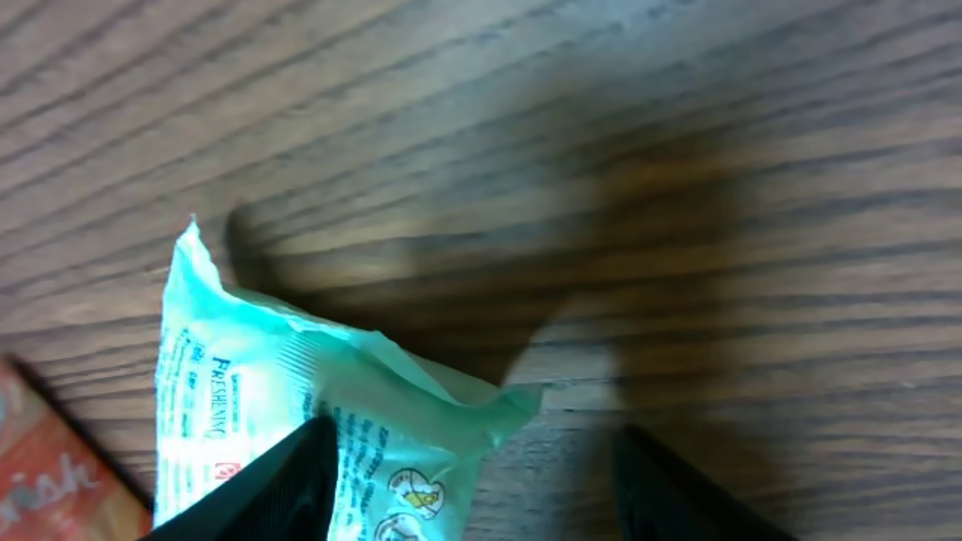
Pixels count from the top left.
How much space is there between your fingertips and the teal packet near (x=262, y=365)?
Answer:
0.043 meters
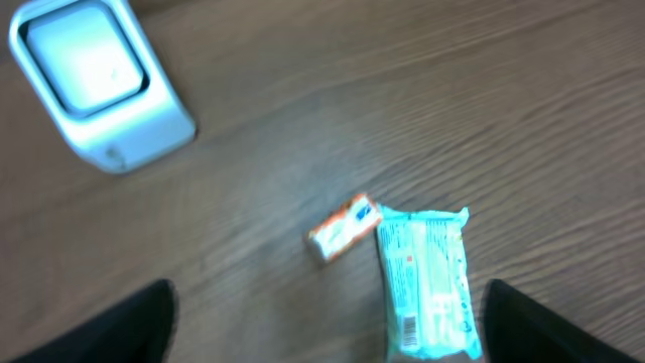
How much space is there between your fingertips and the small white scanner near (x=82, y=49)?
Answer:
0.279 meters
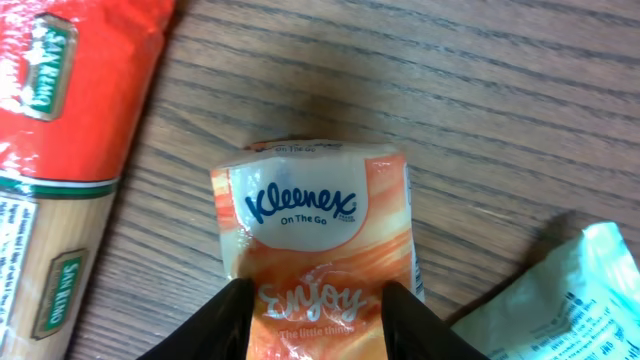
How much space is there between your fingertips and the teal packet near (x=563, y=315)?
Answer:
0.069 meters
